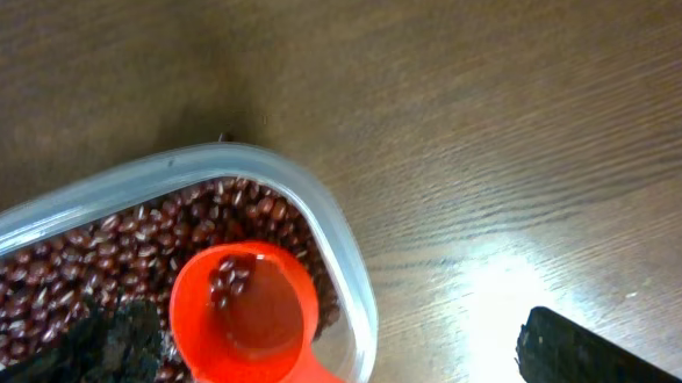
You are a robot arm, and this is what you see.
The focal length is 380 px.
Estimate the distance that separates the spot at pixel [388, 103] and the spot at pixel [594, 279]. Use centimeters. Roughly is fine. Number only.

16

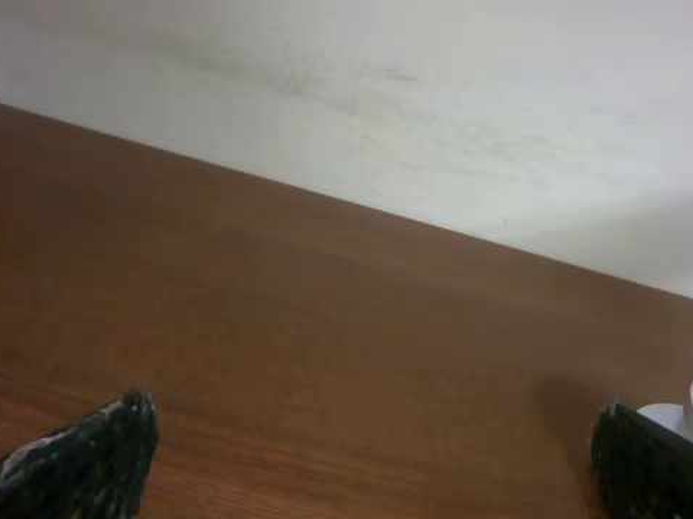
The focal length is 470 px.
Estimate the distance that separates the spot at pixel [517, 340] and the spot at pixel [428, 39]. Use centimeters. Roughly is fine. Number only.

35

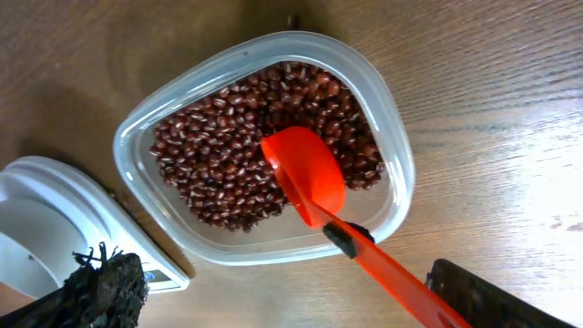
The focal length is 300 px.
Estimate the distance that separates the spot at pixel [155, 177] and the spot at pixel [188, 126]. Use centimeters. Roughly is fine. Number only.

4

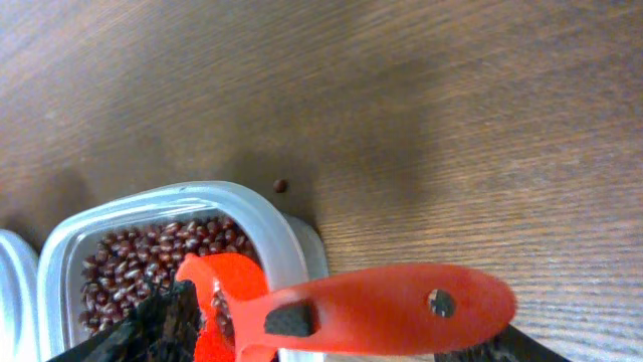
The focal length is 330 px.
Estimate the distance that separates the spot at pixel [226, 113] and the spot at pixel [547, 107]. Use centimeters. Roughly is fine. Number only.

18

